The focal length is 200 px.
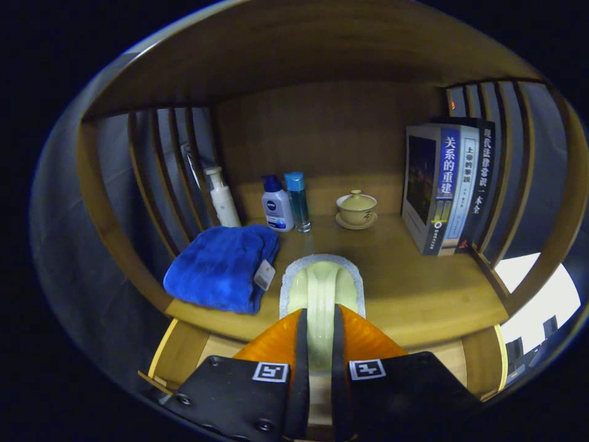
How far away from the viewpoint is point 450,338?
142 mm

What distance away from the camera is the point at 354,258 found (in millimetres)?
328

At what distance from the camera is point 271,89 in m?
0.338

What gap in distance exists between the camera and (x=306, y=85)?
31.3 centimetres

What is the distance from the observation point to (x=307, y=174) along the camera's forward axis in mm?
427

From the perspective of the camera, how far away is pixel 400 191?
399 mm

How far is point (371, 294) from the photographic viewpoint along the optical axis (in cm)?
24.7

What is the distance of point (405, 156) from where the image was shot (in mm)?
351
